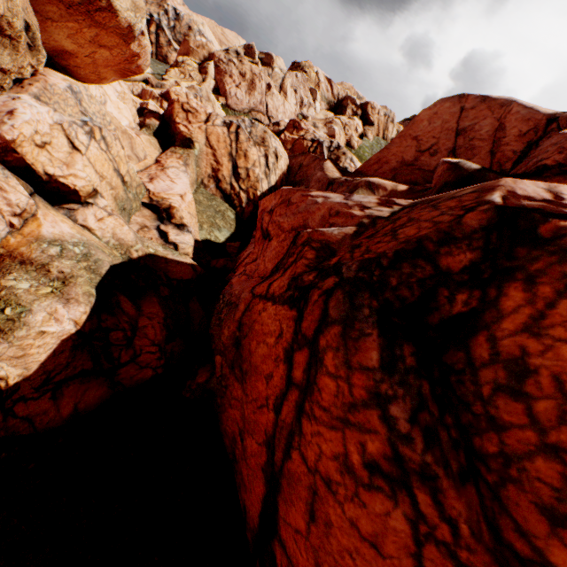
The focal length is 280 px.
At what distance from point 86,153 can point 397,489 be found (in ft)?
52.7

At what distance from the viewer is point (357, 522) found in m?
5.15

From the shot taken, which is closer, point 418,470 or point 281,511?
point 418,470

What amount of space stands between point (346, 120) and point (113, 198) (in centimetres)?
5192

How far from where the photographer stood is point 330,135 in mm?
46375

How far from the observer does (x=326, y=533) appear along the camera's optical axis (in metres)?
5.59

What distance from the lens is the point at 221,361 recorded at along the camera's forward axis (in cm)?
1082

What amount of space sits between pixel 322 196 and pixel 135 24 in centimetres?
1305

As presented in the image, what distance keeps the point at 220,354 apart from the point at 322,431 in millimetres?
6074

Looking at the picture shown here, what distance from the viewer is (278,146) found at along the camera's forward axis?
94.3 ft

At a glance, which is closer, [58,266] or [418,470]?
[418,470]

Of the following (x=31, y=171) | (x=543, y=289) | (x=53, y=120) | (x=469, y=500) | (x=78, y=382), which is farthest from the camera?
(x=53, y=120)

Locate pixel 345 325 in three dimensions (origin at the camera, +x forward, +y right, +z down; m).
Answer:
(5.82, 1.26, 0.86)

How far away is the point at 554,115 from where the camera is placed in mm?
20234

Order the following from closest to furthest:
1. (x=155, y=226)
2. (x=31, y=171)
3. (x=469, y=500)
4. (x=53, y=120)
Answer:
(x=469, y=500)
(x=31, y=171)
(x=53, y=120)
(x=155, y=226)

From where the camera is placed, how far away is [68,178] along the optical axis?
1171 centimetres

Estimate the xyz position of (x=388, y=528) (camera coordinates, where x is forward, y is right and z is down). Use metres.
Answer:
(4.70, 1.74, 4.06)

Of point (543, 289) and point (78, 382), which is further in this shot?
point (78, 382)

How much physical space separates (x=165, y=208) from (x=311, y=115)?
42.6 m

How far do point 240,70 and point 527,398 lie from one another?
145 feet

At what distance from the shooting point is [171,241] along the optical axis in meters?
17.0

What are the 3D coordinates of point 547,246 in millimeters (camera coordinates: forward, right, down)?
(4879, 4536, -633)

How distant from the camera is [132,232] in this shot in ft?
46.6
